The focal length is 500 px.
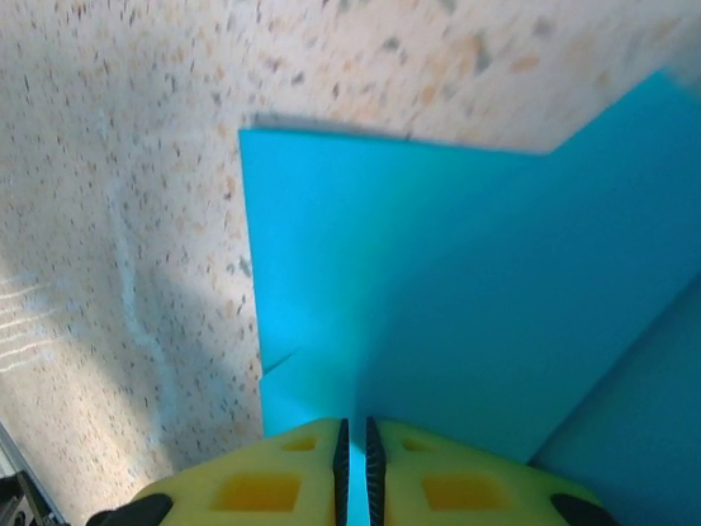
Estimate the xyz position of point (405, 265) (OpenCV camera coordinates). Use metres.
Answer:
(0.008, 0.000, 0.076)

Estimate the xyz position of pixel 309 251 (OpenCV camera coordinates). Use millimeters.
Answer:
(-7, -2, 92)

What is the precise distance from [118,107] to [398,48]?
9.6 centimetres

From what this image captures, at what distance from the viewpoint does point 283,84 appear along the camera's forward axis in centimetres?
8.8

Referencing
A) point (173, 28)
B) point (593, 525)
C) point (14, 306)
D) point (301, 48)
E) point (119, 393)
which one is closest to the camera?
point (593, 525)

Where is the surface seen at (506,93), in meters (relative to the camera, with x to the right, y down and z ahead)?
(0.019, -0.021, 0.061)

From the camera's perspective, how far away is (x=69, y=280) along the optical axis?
206 mm

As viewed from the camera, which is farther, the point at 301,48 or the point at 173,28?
the point at 173,28

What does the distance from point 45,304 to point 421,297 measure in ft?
0.767

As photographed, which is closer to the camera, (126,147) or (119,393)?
(126,147)

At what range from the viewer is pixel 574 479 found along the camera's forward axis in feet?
0.216

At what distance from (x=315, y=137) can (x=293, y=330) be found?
40 mm

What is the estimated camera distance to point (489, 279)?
6.7 centimetres

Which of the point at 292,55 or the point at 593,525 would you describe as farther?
the point at 292,55

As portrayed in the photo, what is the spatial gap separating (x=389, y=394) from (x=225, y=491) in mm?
31

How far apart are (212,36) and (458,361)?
7.8 centimetres

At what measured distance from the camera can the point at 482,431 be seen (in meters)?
0.074

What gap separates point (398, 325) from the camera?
81 millimetres

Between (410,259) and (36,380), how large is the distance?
31.7 centimetres

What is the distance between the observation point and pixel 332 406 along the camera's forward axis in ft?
0.323

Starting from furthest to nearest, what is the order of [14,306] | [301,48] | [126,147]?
[14,306]
[126,147]
[301,48]

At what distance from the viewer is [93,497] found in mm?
278

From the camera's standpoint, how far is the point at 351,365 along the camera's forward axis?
0.091 m
